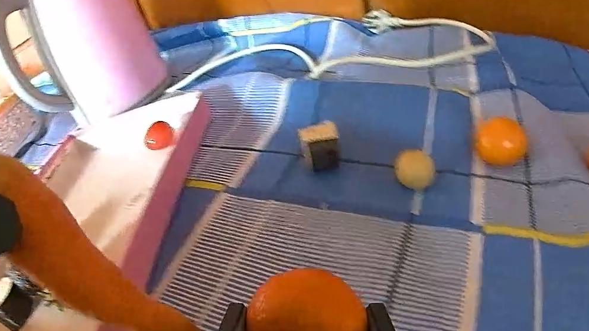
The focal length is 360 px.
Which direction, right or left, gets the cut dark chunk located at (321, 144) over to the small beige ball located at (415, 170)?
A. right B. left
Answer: A
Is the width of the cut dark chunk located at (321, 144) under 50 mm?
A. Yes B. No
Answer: A
